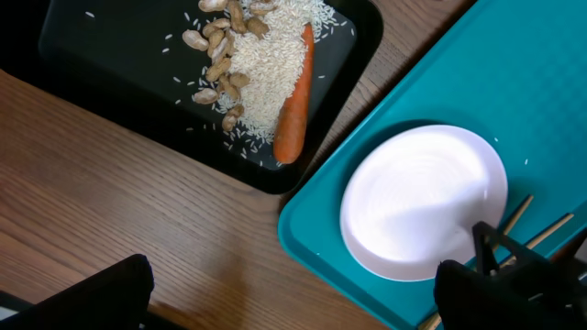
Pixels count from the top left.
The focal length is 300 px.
The gripper is lined up with the black tray at column 90, row 59 once it moves 182 mm left and 42 mm up.
The carrot at column 290, row 132 is located 194 mm from the end effector's fingertips.
The approach-axis offset between the TCP and the plate at column 426, row 188 is 217 mm.
Along the gripper's pointing direction, the black tray at column 90, row 59 lies ahead of the fingertips by 208 mm.
To line the gripper up with the plate at column 426, row 188, it needs to move 148 mm right.
The teal tray at column 496, row 82 is positioned to the gripper's right.
The teal tray at column 496, row 82 lies ahead of the gripper tips, along the gripper axis, by 243 mm.
